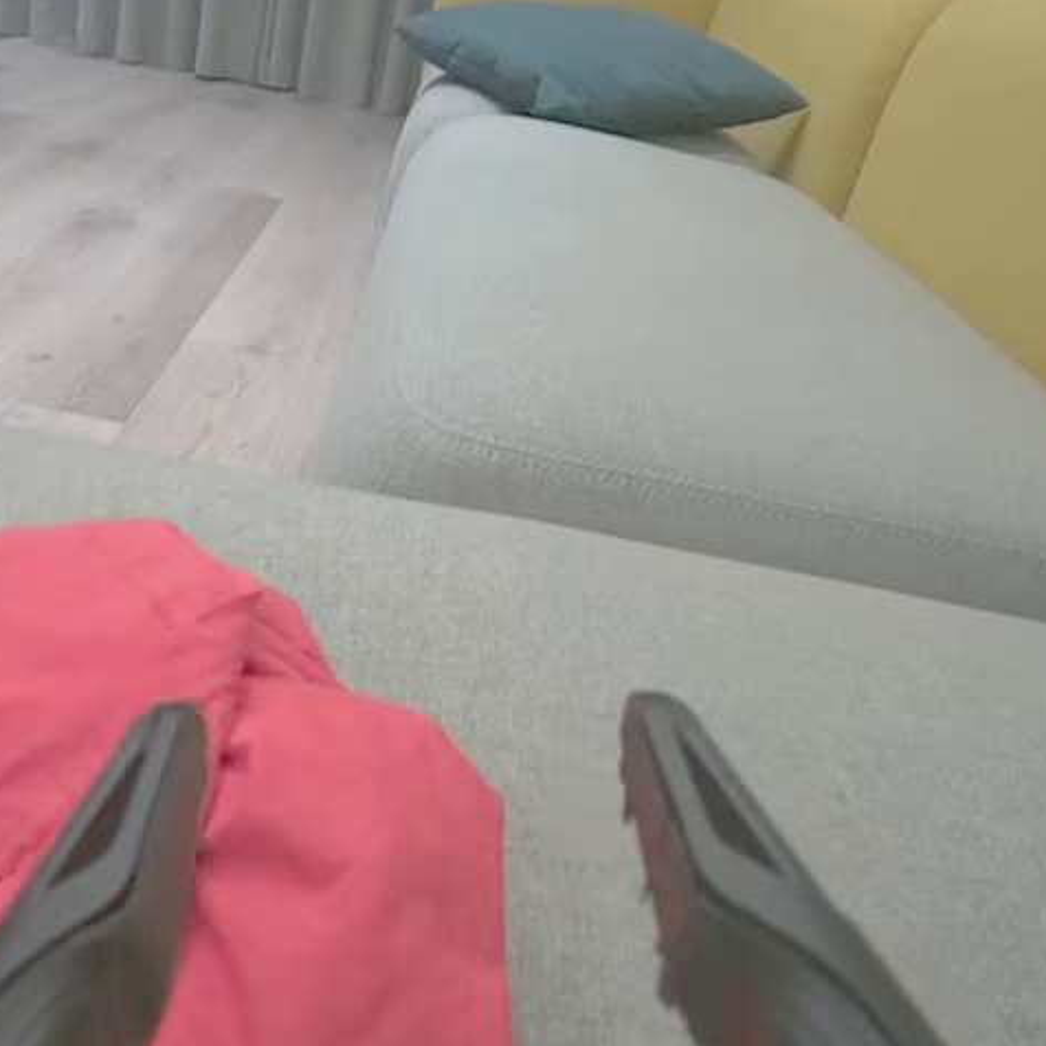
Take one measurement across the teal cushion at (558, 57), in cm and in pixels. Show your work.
Physical span ≈ 64.5 cm
Edges: (399, 26), (804, 107)
Span in pixels = √((804 − 399)² + (107 − 26)²) = 413 px
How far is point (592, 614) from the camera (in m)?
0.371
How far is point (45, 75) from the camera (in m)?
2.921
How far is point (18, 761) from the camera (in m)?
0.194
